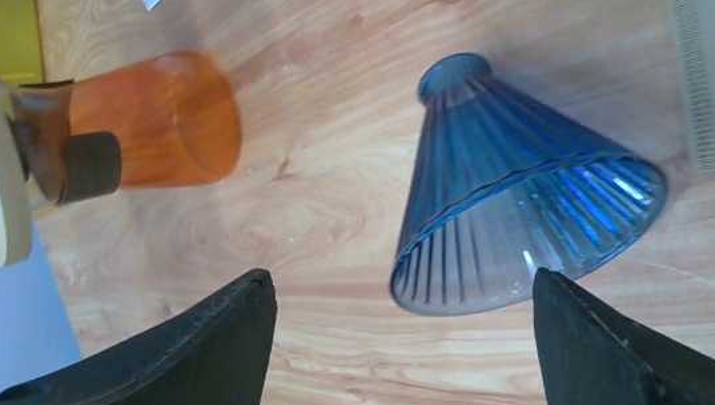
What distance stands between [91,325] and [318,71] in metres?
0.582

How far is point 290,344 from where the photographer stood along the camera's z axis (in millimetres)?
399

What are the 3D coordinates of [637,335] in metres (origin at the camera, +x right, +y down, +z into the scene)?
(0.047, 0.022, 0.091)

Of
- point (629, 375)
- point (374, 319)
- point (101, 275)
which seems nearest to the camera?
point (629, 375)

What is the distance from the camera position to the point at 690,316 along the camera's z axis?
0.192 m

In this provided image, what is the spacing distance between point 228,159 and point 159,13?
0.121m

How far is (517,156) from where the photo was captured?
6.29 inches

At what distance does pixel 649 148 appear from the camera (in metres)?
0.189

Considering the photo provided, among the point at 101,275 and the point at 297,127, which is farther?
the point at 101,275

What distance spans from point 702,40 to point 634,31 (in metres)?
0.022

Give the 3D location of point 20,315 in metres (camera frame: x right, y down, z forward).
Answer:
(-0.456, 0.154, 0.811)

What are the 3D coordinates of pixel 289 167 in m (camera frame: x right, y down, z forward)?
(-0.039, -0.021, 0.344)

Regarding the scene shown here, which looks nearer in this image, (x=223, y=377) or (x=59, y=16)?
(x=223, y=377)

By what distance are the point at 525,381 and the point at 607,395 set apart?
0.598ft

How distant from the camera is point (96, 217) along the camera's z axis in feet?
2.020

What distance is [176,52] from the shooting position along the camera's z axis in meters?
0.380

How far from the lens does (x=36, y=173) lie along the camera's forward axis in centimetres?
30.4

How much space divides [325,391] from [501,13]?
0.883 feet

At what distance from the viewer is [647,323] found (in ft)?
0.672

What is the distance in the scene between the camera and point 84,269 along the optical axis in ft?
2.278

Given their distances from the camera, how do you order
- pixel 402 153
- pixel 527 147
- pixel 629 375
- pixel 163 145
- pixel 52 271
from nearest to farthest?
pixel 629 375
pixel 527 147
pixel 402 153
pixel 163 145
pixel 52 271

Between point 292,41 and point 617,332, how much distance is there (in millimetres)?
258

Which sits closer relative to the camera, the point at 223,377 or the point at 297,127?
the point at 223,377
